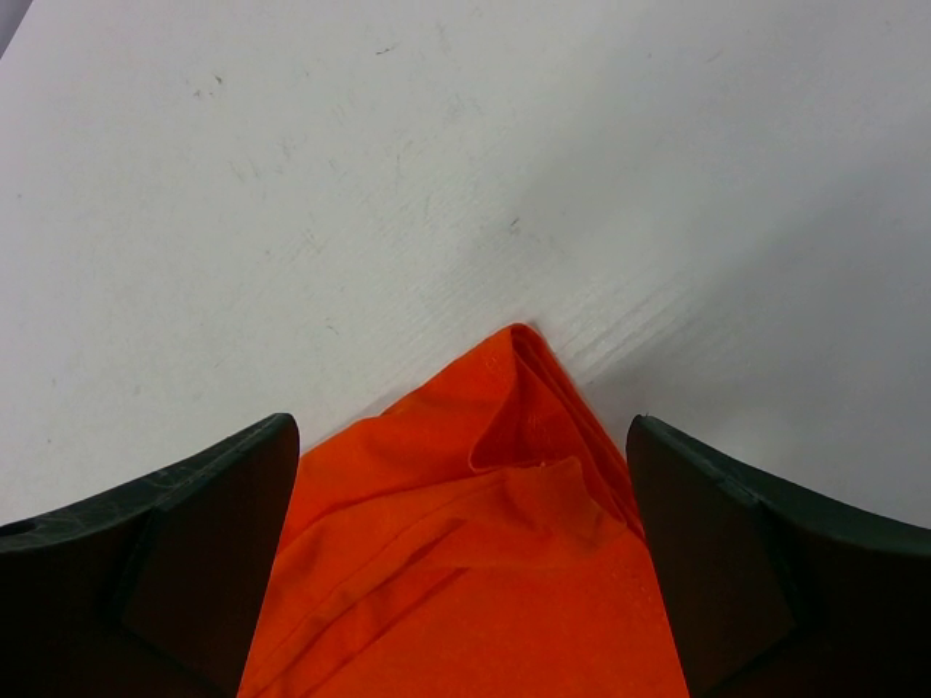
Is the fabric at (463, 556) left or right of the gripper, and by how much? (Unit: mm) right by 3 mm
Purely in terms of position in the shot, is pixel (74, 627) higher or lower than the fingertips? lower
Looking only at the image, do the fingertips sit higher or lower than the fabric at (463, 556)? higher
